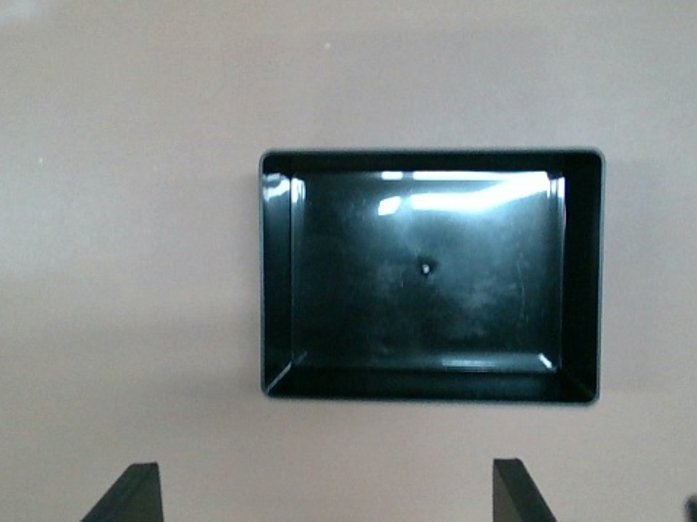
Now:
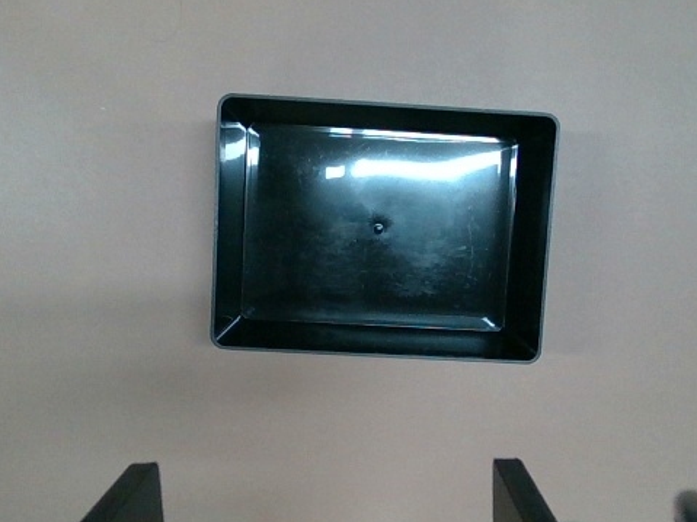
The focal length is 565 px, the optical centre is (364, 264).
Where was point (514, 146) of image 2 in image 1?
[560, 179]
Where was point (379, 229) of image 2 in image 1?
[425, 270]
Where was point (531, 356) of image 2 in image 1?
[590, 399]
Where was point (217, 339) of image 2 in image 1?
[268, 389]
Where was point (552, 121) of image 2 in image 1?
[596, 156]
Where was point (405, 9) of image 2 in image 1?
[440, 51]
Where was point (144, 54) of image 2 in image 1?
[191, 114]
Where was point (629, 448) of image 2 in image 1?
out of view
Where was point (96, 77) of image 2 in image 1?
[148, 139]
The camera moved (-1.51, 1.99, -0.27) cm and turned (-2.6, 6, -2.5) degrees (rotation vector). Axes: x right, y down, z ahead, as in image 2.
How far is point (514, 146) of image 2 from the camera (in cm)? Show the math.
Same point in image 1: (560, 179)
Lens distortion: small
With the camera's turn undone = (560, 179) rotated by (2.6, -6, 2.5) degrees = (501, 163)
Shift in y = 163 - 146 = 17 px
Pixels from centre = 163 - 264 = -101 px
Depth = (focal length · move down - pixels from centre · move ahead) / shift = (565 · 1.99 - (-101) · (-0.27)) / 17 = (1124.35 - 27.27) / 17 = 1097.08 / 17 = 64.5 cm
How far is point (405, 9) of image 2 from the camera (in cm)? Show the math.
Same point in image 1: (440, 51)
Lens distortion: small
With the camera's turn undone = (440, 51) rotated by (2.6, -6, 2.5) degrees = (391, 26)
Shift in y = 26 - 9 = 17 px
Pixels from centre = 26 - 264 = -238 px
Depth = (focal length · move down - pixels from centre · move ahead) / shift = (565 · 1.99 - (-238) · (-0.27)) / 17 = (1124.35 - 64.26) / 17 = 1060.09 / 17 = 62.4 cm
